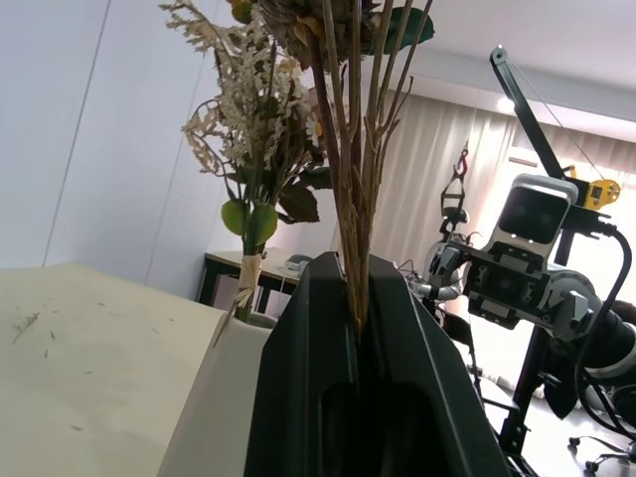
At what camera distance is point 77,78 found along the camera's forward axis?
71.5 centimetres

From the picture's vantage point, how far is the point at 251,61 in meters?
0.239

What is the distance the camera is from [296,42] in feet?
0.322

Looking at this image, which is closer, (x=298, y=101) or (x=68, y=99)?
(x=298, y=101)

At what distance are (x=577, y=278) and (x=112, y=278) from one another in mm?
774

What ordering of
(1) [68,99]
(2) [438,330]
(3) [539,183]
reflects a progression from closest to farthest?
(2) [438,330], (3) [539,183], (1) [68,99]

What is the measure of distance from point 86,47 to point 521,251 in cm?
81.3

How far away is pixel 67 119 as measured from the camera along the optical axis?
716mm

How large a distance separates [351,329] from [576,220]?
31.9 cm

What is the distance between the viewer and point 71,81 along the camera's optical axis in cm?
70.6

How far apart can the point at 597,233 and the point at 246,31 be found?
0.307m

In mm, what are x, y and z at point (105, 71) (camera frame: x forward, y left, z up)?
(773, 426, 341)

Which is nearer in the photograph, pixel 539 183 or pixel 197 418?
pixel 197 418

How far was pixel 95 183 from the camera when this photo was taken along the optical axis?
0.822 m

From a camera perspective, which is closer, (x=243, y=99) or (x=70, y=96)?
(x=243, y=99)

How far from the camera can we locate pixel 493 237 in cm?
30.4

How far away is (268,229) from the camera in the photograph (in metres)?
0.237

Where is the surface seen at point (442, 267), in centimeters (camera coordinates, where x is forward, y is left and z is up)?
(31.7, -10.1, -2.2)

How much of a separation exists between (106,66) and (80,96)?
0.089 m

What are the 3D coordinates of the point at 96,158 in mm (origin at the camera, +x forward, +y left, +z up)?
(805, 461, 172)

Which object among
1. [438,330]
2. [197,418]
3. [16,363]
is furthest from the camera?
[16,363]

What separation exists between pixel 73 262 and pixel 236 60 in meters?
0.752

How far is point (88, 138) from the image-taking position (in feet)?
2.534
